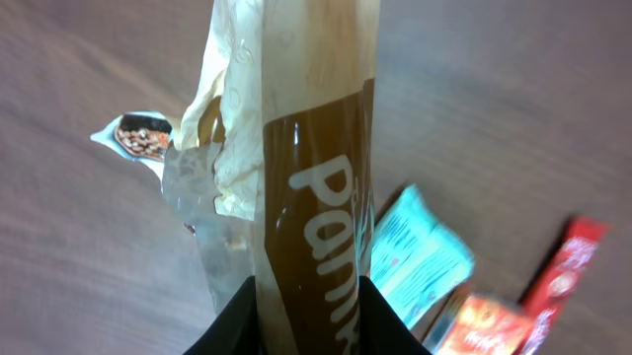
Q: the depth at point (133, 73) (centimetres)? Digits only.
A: 24.1
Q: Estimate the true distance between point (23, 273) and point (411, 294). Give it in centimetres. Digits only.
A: 34.0
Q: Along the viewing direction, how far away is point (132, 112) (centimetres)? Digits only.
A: 24.7
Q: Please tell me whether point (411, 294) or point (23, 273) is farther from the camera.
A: point (23, 273)
